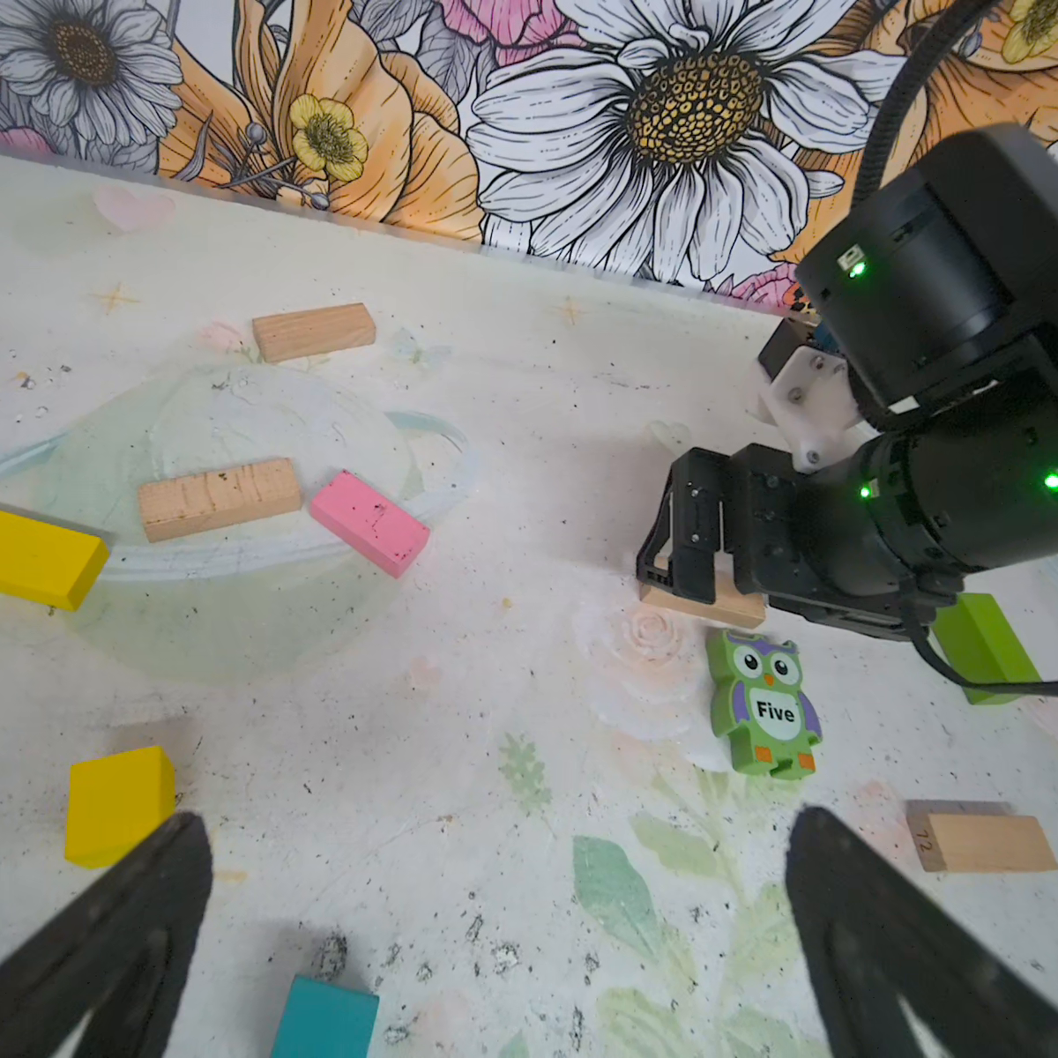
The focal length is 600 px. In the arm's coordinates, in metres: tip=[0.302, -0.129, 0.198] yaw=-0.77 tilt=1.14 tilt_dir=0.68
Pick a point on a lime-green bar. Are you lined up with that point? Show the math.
Lime-green bar: at (983, 646)
Where the gripper would land if lowered vertically: (377, 942)
Gap right in the image ≈ 0.357 m
Gap up in the image ≈ 0.142 m
Image right, in the arm's axes = (cos(yaw), sin(yaw)) = (cos(-0.77), sin(-0.77)) = (0.718, -0.696)
Image up, in the arm's axes = (-sin(yaw), cos(yaw)) = (0.696, 0.718)
Move = gap right · image right + gap up · image up = 0.357 · (0.718, -0.696) + 0.142 · (0.696, 0.718) = (0.355, -0.147) m
New position = tip + move = (0.302, -0.129) + (0.355, -0.147) = (0.657, -0.276) m
Length of the move = √(0.355² + (-0.147)²) = 0.384 m
Lined up (within 0.02 m)? 0.384 ≥ 0.02, so no
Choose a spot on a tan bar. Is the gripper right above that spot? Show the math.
Tan bar: at (220, 496)
Where the gripper would land if lowered vertically: (377, 942)
Gap right in the image ≈ -0.102 m
Gap up in the image ≈ 0.177 m
Image right, in the arm's axes = (cos(yaw), sin(yaw)) = (cos(-0.77), sin(-0.77)) = (0.718, -0.696)
Image up, in the arm's axes = (-sin(yaw), cos(yaw)) = (0.696, 0.718)
Move = gap right · image right + gap up · image up = -0.102 · (0.718, -0.696) + 0.177 · (0.696, 0.718) = (0.050, 0.198) m
New position = tip + move = (0.302, -0.129) + (0.050, 0.198) = (0.352, 0.069) m
Length of the move = √(0.050² + 0.198²) = 0.204 m
Lined up (within 0.02 m)? 0.204 ≥ 0.02, so no
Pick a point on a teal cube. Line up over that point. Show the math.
Teal cube: at (326, 1017)
Where the gripper would land if lowered vertically: (377, 942)
Gap right in the image ≈ -0.017 m
Gap up in the image ≈ -0.021 m
Image right, in the arm's axes = (cos(yaw), sin(yaw)) = (cos(-0.77), sin(-0.77)) = (0.718, -0.696)
Image up, in the arm's axes = (-sin(yaw), cos(yaw)) = (0.696, 0.718)
Move = gap right · image right + gap up · image up = -0.017 · (0.718, -0.696) + (-0.021) · (0.696, 0.718) = (-0.027, -0.003) m
New position = tip + move = (0.302, -0.129) + (-0.027, -0.003) = (0.275, -0.132) m
Length of the move = √((-0.027)² + (-0.003)²) = 0.027 m
Lined up before moving (within 0.02 m)? 0.027 ≥ 0.02, so no
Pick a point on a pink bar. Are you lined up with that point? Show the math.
Pink bar: at (370, 523)
Where the gripper would land if lowered vertically: (377, 942)
Gap right in the image ≈ -0.025 m
Gap up in the image ≈ 0.174 m
Image right, in the arm's axes = (cos(yaw), sin(yaw)) = (cos(-0.77), sin(-0.77)) = (0.718, -0.696)
Image up, in the arm's axes = (-sin(yaw), cos(yaw)) = (0.696, 0.718)
Move = gap right · image right + gap up · image up = -0.025 · (0.718, -0.696) + 0.174 · (0.696, 0.718) = (0.103, 0.142) m
New position = tip + move = (0.302, -0.129) + (0.103, 0.142) = (0.405, 0.013) m
Length of the move = √(0.103² + 0.142²) = 0.175 m
Lined up (within 0.02 m)? 0.175 ≥ 0.02, so no
